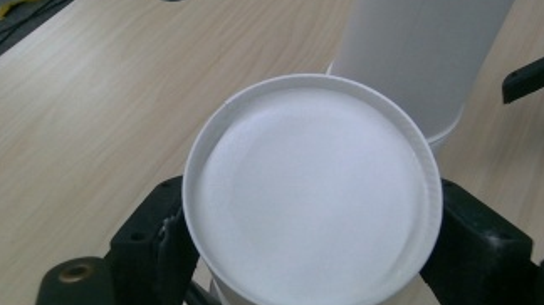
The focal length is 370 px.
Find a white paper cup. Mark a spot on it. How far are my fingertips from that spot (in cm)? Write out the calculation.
Where the fingertips would meet: pixel (300, 200), depth: about 11.4 cm
White paper cup: pixel (311, 186), depth: about 7.8 cm
Forward = object depth - fingertip depth = 7.8 - 11.4 = -3.6 cm
Right of the fingertips: about -0.1 cm
Down from the fingertips: about -0.5 cm
Total distance = sqrt(forward^2 + right^2 + down^2) = sqrt((-3.6)^2 + (-0.1)^2 + (-0.5)^2) = 3.6 cm
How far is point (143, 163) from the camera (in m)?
0.305
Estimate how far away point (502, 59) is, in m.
0.351
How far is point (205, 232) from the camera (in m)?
0.075
